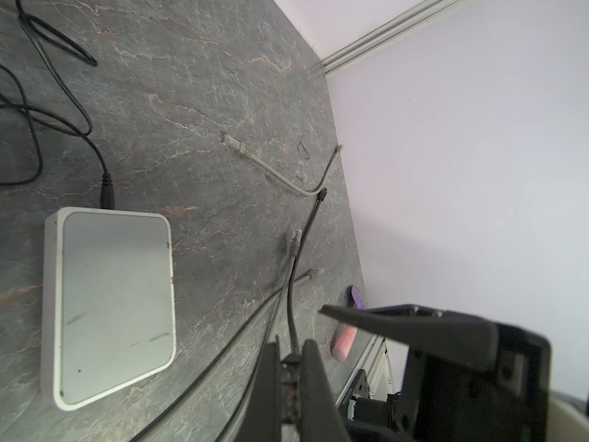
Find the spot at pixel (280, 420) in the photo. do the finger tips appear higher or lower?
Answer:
higher
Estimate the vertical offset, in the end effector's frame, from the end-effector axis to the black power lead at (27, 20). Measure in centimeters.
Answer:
up 11.9
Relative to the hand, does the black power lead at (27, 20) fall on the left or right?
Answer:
left
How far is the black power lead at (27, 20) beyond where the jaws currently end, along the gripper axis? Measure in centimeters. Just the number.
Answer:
14.1
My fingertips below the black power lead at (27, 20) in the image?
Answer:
yes
